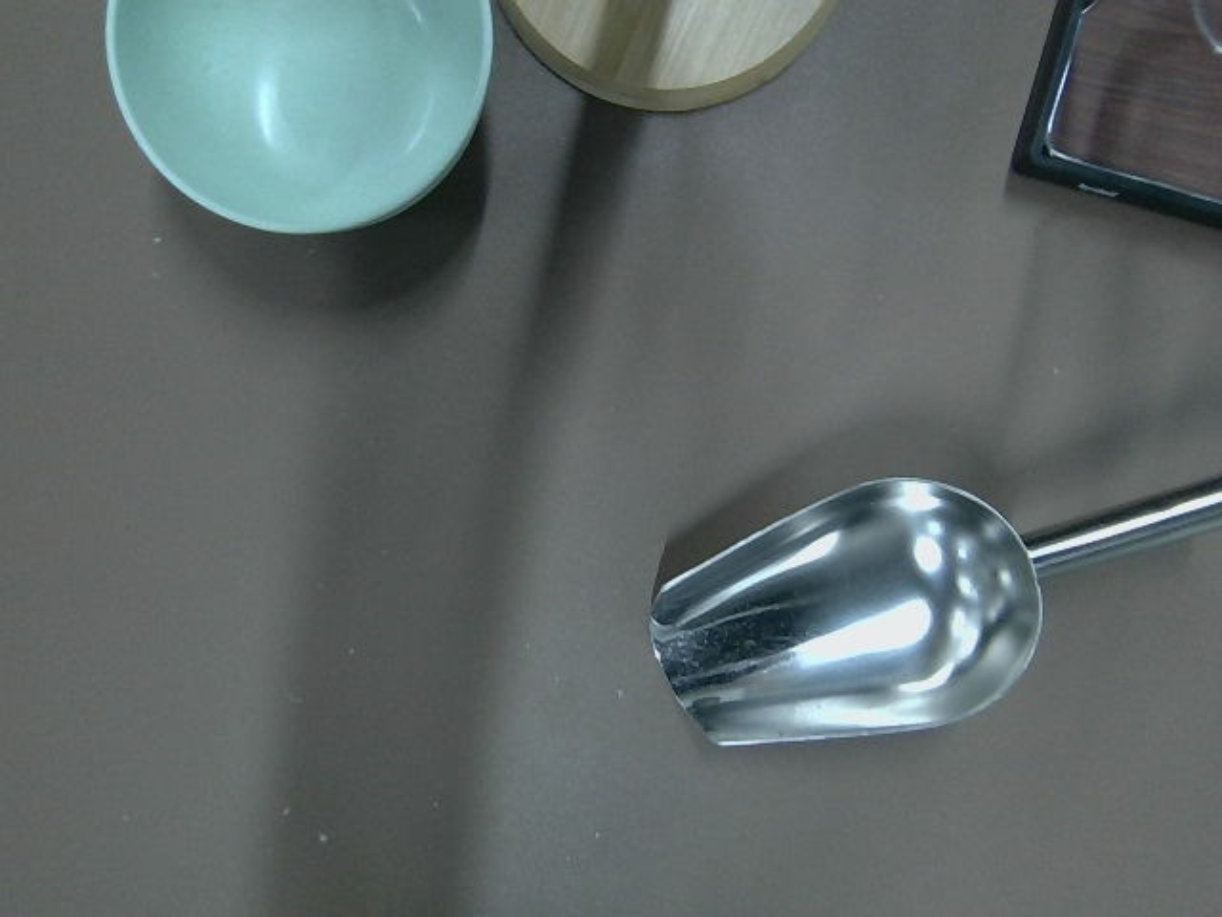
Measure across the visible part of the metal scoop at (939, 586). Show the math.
Physical size: about 9.2 cm
Edges: (929, 481), (952, 721)
Apparent size = sqrt((952 - 929)^2 + (721 - 481)^2) = 241 px
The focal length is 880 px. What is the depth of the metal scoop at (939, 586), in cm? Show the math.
Distance from the camera = focal length * physical size / apparent size = 880 * 9.2 / 241 = 33.6 cm
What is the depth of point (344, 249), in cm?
36.1
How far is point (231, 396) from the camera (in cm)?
36.5
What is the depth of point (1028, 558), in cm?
31.7
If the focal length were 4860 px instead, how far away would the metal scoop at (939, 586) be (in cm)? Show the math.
Distance from the camera = focal length * physical size / apparent size = 4860 * 9.2 / 241 = 185.5 cm
